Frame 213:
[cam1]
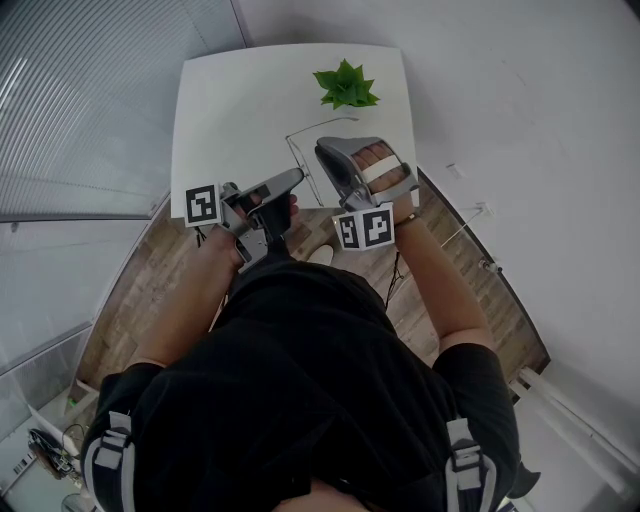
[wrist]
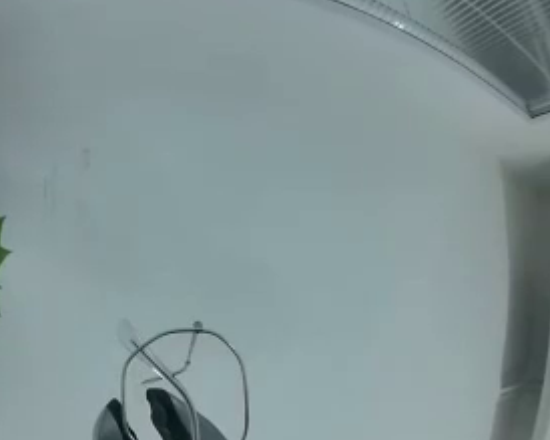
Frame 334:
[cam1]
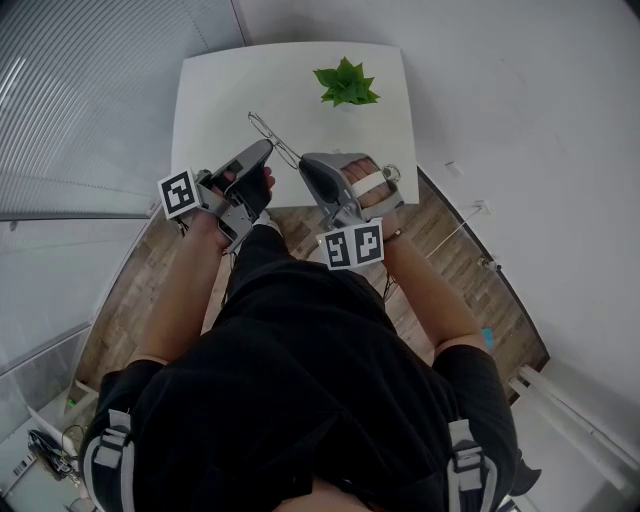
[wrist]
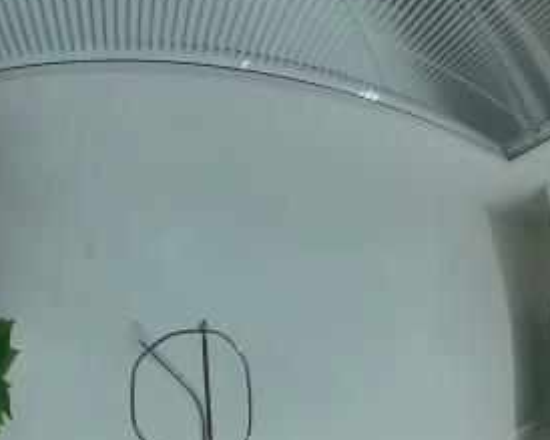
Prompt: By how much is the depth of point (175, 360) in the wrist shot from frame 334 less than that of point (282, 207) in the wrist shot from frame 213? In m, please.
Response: 0.163 meters

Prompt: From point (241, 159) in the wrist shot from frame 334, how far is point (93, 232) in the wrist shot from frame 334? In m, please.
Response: Approximately 0.390 meters

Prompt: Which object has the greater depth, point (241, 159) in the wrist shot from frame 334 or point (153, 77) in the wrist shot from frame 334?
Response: Point (241, 159) in the wrist shot from frame 334

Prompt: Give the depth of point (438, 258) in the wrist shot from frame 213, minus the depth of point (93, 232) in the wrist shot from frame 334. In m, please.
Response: 0.280 meters

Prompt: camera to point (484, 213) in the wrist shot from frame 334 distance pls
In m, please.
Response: Approximately 1.190 meters

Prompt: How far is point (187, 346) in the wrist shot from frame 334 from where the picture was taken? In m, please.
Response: Approximately 0.591 meters

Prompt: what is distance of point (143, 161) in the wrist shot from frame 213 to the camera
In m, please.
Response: Approximately 0.634 meters

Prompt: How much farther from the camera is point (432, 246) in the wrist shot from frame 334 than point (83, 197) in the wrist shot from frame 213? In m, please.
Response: 0.408 meters

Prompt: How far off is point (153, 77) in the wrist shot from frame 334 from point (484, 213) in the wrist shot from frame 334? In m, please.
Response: Approximately 1.269 meters

